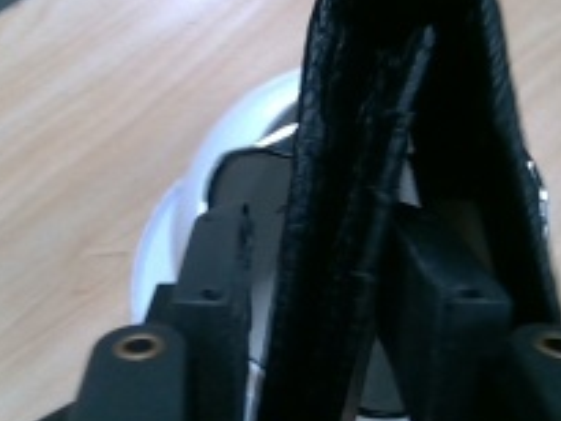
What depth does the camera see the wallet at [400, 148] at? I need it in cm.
About 9.0cm.
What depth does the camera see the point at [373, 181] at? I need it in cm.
About 9.0cm.
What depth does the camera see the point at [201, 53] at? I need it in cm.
About 35.5cm.
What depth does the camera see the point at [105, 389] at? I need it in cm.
About 6.3cm.
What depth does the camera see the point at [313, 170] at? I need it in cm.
About 9.2cm.
